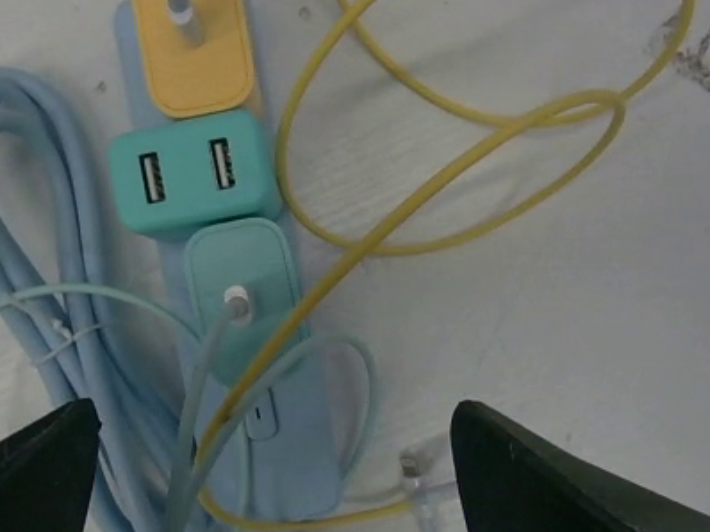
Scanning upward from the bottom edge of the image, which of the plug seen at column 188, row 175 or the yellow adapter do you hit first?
the plug
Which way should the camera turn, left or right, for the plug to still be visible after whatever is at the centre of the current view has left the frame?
left
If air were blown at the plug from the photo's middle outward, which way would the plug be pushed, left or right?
left
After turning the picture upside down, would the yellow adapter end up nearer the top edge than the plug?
no
